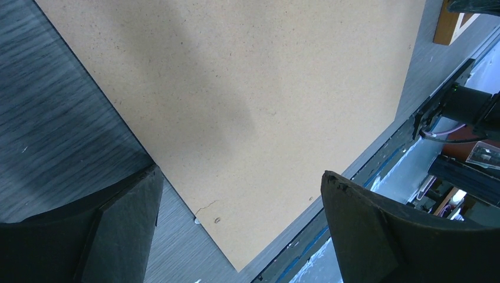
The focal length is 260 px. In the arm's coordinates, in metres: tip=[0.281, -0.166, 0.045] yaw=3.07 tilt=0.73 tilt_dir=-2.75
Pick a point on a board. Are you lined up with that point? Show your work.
Board: pixel (249, 85)
Where the gripper would land if lowered vertically: (215, 150)
Error right in the picture: about 0.027 m
Error up in the picture: about 0.038 m
Picture right, in the arm's axes = (cos(yaw), sin(yaw)) = (cos(3.07), sin(3.07)) = (-0.997, 0.072)
Picture up, in the arm's axes = (-sin(yaw), cos(yaw)) = (-0.072, -0.997)
Move = error right * picture right + error up * picture up = 0.027 * (-0.997, 0.072) + 0.038 * (-0.072, -0.997) = (-0.030, -0.036) m
New position = tip + move = (0.281, -0.166) + (-0.030, -0.036) = (0.251, -0.202) m
Length of the move = sqrt((-0.030)^2 + (-0.036)^2) = 0.047 m
Lined up (within 0.02 m)? 0.047 >= 0.02, so no
